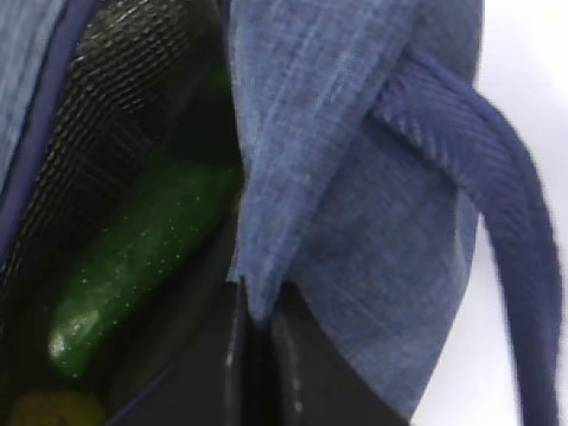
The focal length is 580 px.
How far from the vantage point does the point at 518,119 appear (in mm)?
317

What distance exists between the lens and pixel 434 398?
0.28 m

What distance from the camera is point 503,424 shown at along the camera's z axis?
0.915 feet

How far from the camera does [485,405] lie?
28.2cm

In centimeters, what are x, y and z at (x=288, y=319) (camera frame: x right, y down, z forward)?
(0.1, 1.8, 9.8)

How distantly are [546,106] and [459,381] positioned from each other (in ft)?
0.50

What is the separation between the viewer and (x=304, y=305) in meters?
0.10

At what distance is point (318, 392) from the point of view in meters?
0.08

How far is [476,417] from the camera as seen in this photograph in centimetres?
28.1

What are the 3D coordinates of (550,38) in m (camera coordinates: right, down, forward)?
(0.147, -0.096, 0.328)

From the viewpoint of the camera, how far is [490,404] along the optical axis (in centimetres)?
28.1

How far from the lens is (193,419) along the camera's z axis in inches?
2.82

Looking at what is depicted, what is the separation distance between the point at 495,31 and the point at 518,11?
0.02 m

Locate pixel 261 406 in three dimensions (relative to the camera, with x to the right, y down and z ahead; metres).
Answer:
(-0.004, 0.034, 0.105)

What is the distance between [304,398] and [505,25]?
31.1cm
